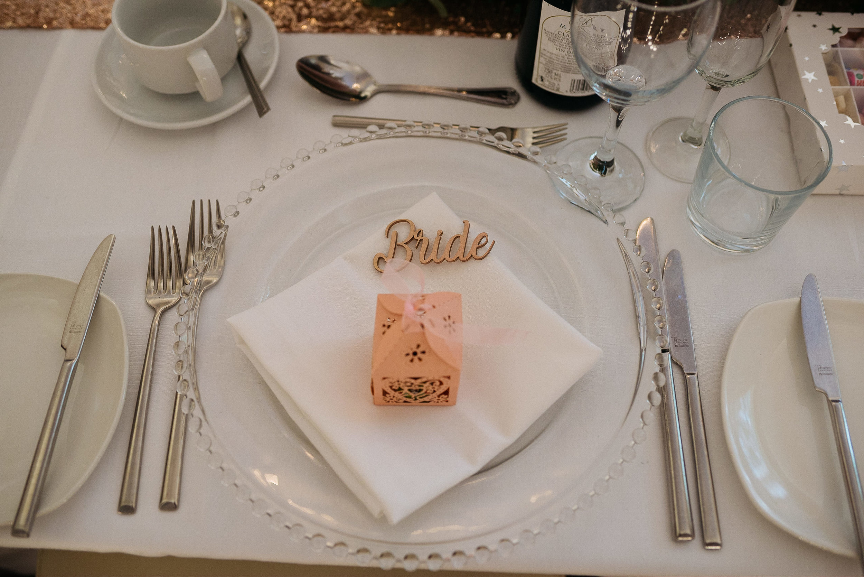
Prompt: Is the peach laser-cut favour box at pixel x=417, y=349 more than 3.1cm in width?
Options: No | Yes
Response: Yes

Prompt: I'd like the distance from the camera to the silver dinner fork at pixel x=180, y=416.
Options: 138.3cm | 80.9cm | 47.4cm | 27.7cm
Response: 47.4cm

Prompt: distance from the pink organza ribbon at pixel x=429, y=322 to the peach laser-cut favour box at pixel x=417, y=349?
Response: 1.7cm

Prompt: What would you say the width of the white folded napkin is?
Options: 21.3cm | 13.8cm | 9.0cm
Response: 21.3cm

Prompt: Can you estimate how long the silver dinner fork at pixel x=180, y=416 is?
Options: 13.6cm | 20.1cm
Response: 20.1cm

